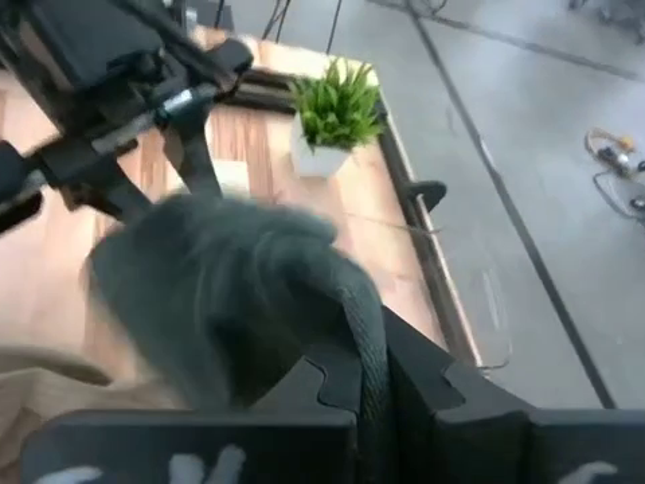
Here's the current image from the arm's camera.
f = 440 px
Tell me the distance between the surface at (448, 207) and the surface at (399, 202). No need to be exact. roughly 148 cm
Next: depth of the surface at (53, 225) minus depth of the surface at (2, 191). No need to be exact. roughly 23 cm
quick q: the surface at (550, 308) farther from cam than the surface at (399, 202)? yep
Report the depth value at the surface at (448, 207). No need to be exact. roughly 205 cm
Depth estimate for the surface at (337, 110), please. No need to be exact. roughly 52 cm
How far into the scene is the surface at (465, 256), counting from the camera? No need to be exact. roughly 192 cm
